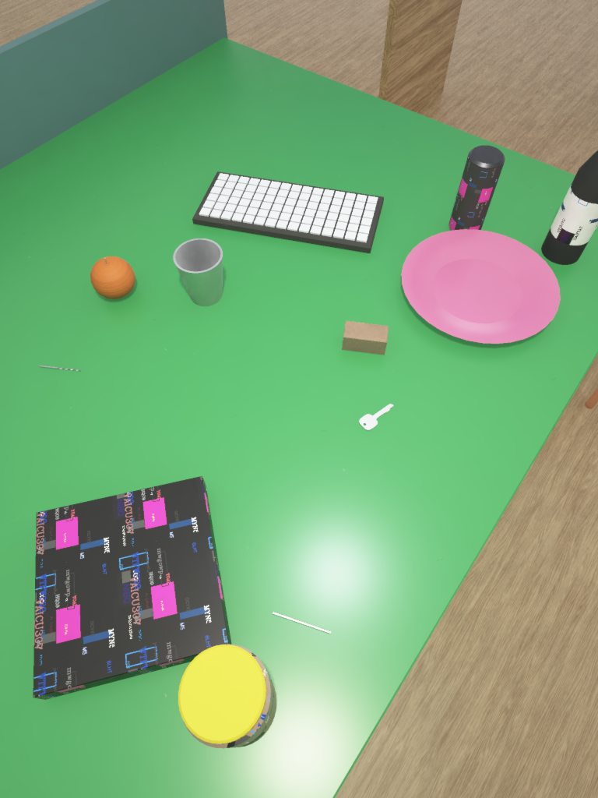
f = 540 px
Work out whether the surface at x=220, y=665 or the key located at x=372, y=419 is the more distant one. key located at x=372, y=419
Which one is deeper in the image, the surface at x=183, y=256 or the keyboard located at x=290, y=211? keyboard located at x=290, y=211
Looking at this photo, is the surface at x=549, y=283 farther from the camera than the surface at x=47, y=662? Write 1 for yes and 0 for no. 1
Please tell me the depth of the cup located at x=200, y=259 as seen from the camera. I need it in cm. 80.7
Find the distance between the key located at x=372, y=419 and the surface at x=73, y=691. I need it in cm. 44.7
